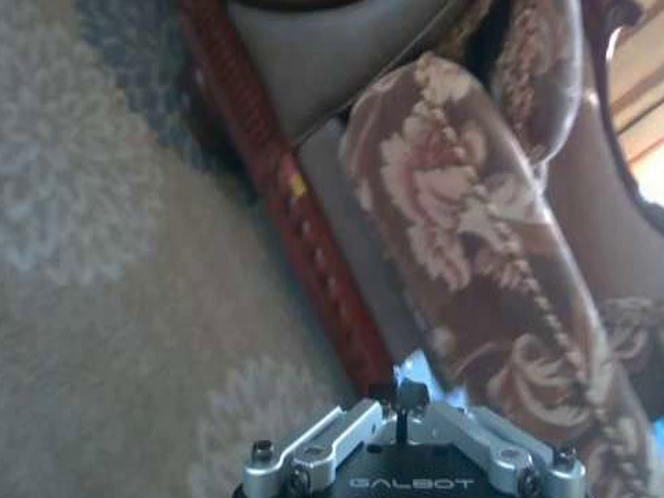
Prompt: What's the camera depth reading for pixel column 39, row 4?
1) 0.664 m 2) 0.325 m
Response: 1

Prompt: What's the distance to pixel column 80, row 17 from the camera position?
1) 0.718 m 2) 0.382 m
Response: 1

Prompt: What's the distance to pixel column 170, row 102 from the camera position?
1) 0.808 m 2) 0.446 m
Response: 1

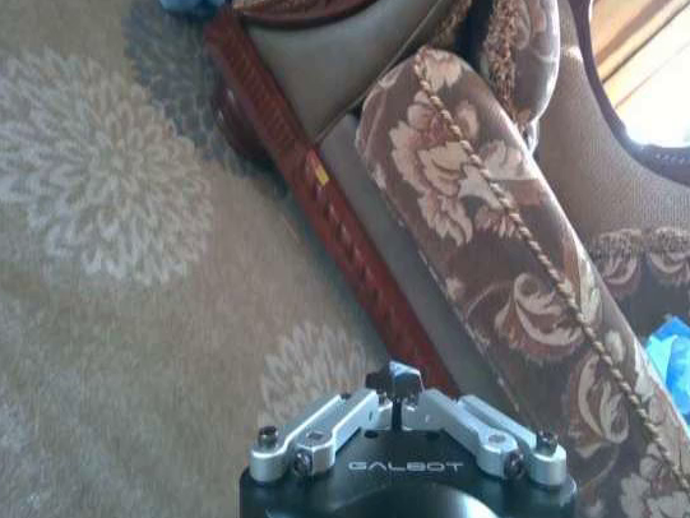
Prompt: What's the camera depth reading for pixel column 369, row 95?
1) 0.375 m 2) 0.704 m 3) 0.200 m 4) 0.106 m
Response: 2

Prompt: What's the distance to pixel column 126, row 41 from the camera position?
1) 0.251 m 2) 0.141 m 3) 0.445 m 4) 0.791 m
Response: 4

Prompt: What's the distance to pixel column 430, row 343 from the camera position?
1) 1.578 m 2) 2.989 m 3) 0.439 m 4) 0.833 m
Response: 4

